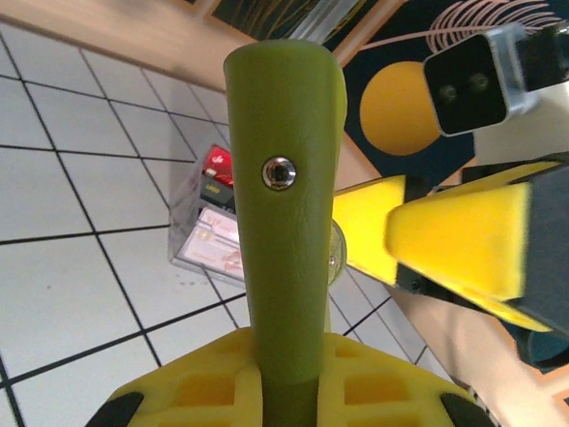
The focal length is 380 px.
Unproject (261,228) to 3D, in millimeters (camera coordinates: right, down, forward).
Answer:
(-4, 3, 67)

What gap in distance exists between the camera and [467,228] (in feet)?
0.36

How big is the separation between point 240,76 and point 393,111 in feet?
2.43

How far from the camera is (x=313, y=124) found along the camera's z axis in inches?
2.57

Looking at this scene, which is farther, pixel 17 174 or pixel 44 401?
pixel 17 174

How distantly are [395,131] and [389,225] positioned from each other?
0.67 metres

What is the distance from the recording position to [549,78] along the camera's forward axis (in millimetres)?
165

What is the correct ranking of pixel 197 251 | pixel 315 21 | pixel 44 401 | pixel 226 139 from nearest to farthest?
pixel 44 401 < pixel 197 251 < pixel 226 139 < pixel 315 21

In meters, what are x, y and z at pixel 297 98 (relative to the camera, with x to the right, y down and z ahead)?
(0.002, -0.019, 0.064)

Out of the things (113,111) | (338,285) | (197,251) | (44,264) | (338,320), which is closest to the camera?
(44,264)

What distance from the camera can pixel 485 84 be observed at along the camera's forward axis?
0.18m

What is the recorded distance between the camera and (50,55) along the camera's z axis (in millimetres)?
453

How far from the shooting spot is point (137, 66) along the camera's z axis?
23.34 inches

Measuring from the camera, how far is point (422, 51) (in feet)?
2.35

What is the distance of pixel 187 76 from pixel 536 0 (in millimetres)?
605

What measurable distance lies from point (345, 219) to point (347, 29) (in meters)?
0.72

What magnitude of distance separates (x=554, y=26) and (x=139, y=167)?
0.40 meters

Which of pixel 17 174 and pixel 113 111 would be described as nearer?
pixel 17 174

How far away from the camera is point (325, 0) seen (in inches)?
30.39

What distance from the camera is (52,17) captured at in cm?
48.8

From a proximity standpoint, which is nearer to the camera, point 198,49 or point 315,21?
point 198,49

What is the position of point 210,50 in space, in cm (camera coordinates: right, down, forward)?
(-13.7, -30.1, 70.2)

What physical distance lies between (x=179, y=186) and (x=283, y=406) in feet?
1.39
